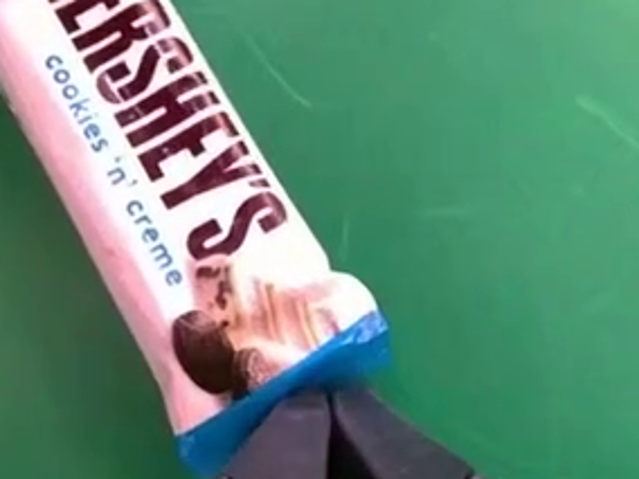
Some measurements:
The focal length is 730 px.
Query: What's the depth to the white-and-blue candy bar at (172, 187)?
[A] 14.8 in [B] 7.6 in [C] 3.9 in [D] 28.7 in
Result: C
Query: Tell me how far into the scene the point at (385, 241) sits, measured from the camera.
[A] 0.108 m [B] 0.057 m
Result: A
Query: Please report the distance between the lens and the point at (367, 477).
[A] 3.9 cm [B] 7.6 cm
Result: B
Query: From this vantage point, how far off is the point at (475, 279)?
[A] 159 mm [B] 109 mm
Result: B
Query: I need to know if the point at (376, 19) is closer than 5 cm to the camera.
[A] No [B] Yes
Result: A
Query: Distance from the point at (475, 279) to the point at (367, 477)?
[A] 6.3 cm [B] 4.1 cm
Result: B
